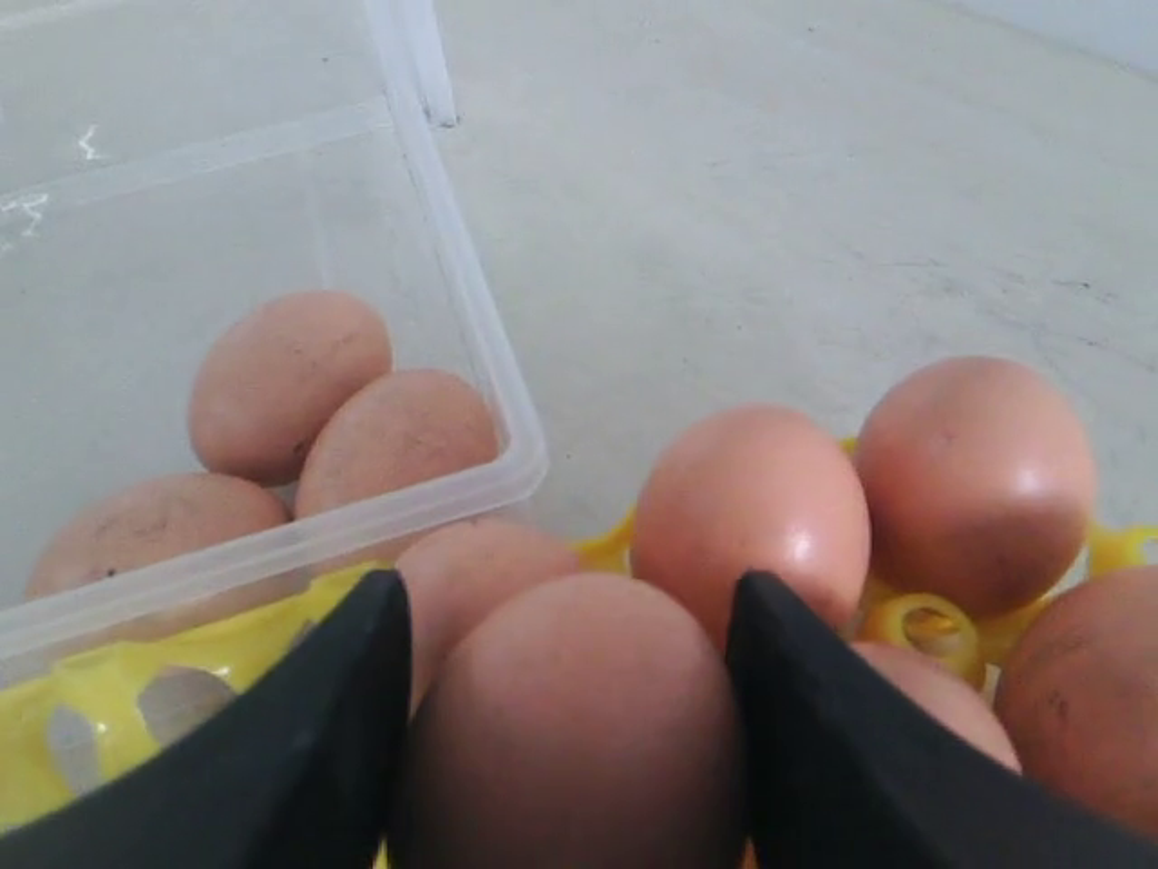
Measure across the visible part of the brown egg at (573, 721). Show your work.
True size: about 3.7 cm
Edges: (415, 721), (739, 721)
Size in pixels = 739 - 415 = 324 px
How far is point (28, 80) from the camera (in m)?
0.34
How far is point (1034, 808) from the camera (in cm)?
6.8
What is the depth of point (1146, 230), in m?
0.28
